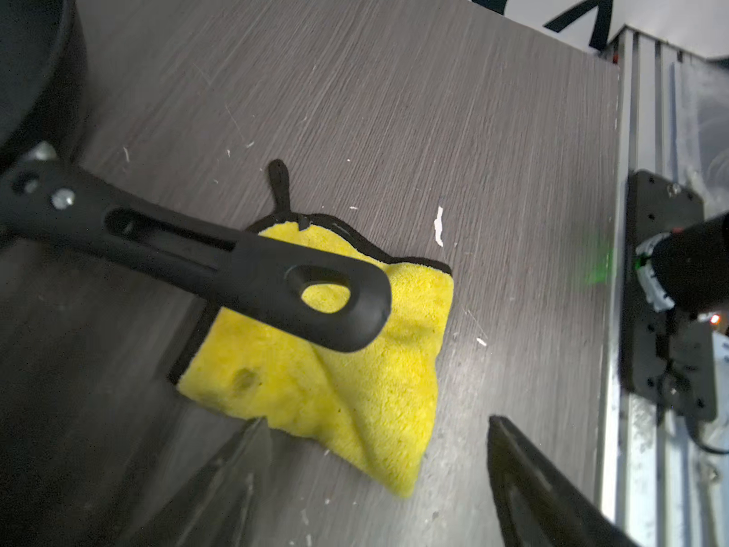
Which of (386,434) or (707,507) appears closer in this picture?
(386,434)

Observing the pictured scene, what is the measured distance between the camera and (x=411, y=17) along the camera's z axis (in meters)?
0.32

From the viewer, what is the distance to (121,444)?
180 millimetres

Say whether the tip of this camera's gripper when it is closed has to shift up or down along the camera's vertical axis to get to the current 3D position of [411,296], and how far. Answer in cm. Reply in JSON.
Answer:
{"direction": "up", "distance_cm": 3.4}

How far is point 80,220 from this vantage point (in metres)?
0.12

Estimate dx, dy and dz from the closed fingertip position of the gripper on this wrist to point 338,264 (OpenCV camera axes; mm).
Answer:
(-10, -50, 0)

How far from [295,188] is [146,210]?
135 mm

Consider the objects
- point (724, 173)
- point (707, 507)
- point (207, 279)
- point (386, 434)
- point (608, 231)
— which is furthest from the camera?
point (724, 173)

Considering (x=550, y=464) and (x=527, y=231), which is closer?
(x=550, y=464)

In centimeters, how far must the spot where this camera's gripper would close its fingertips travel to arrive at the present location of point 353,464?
9.6

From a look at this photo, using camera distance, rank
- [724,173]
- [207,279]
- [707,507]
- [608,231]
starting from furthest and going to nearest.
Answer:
[724,173], [608,231], [707,507], [207,279]

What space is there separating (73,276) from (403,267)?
0.21 m

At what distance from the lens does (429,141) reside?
0.27m

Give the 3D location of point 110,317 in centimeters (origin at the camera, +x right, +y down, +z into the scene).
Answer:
(-16.0, 2.6, 19.8)

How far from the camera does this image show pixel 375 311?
0.09 metres

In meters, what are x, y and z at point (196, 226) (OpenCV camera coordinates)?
(-0.061, -0.016, 0.112)

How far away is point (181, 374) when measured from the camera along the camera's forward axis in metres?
0.16

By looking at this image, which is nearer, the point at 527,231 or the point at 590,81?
the point at 527,231

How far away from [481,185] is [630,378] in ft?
0.58

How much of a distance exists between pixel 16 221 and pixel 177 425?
12.4 cm

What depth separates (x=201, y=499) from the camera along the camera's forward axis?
0.213 feet

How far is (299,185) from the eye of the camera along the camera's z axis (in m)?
0.24

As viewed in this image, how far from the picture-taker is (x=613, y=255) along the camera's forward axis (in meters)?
0.26

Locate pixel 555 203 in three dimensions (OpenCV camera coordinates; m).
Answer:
(0.175, -0.060, 0.273)

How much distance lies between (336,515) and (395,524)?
3.6cm

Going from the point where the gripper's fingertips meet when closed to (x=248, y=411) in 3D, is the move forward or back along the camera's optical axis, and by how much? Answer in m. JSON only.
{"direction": "forward", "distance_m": 0.074}
